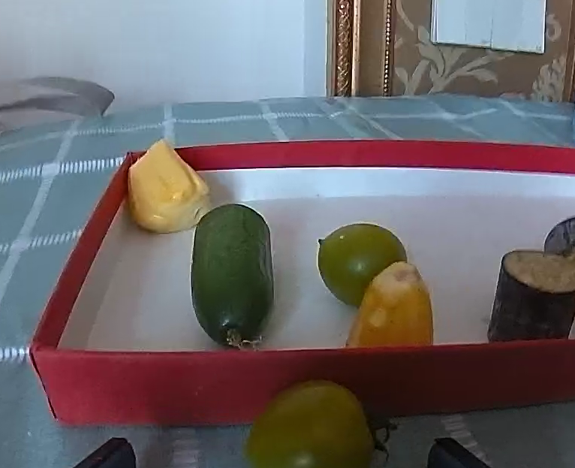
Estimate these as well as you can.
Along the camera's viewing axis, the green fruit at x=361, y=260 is 22.0 centimeters out.
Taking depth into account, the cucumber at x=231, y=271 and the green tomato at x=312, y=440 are 8.3 centimeters apart.
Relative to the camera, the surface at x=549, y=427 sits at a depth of 17.5 centimeters.
